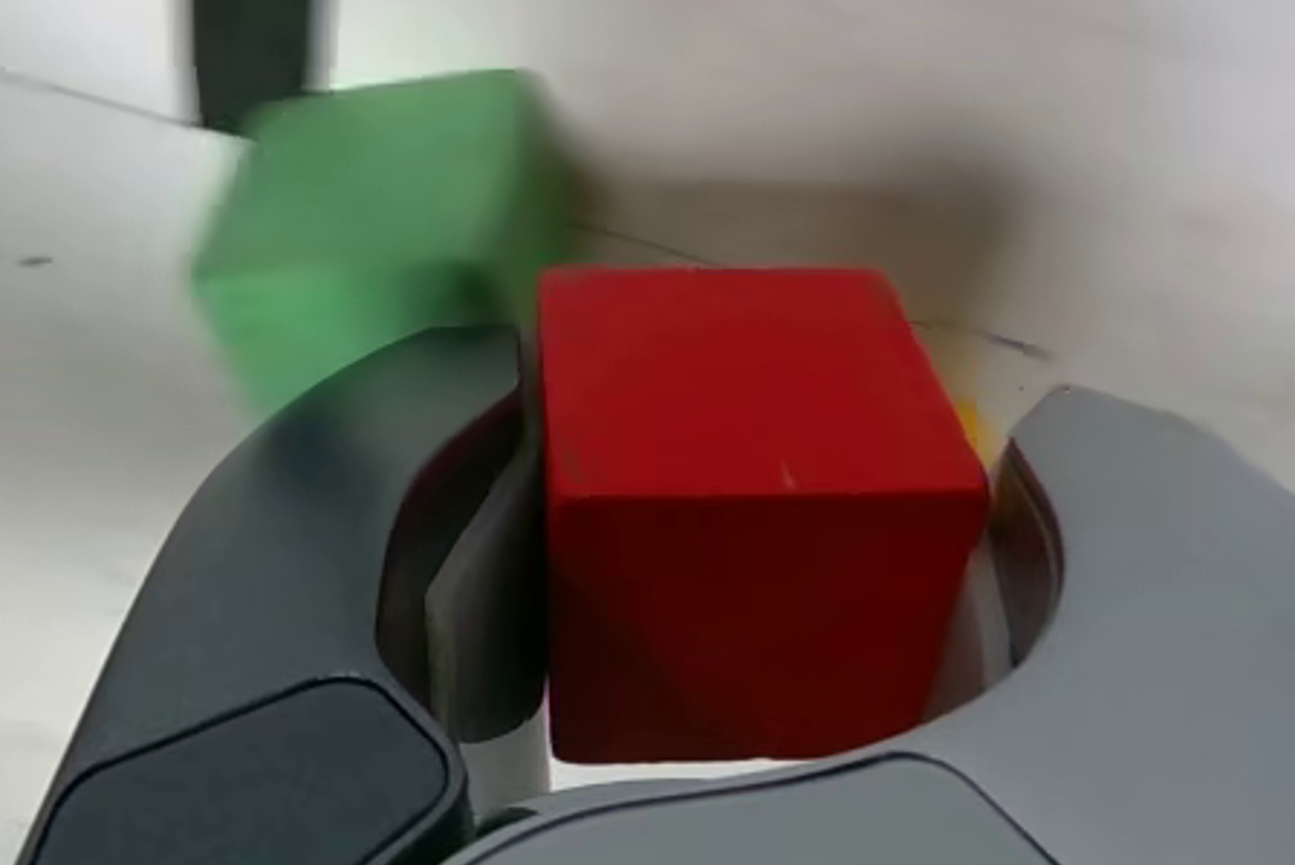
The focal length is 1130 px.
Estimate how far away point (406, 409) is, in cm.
10.0
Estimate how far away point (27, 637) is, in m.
0.297
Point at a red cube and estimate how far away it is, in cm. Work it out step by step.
Position in the image: (767, 499)
Edges: (547, 517), (986, 504)
Size in pixels = √((986 - 547)² + (517 - 504)²) = 439 px
True size ≈ 3.6 cm
Depth = focal length · true size / size in pixels = 1130 · 3.6 / 439 = 9.3 cm
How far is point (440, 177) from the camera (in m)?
0.139
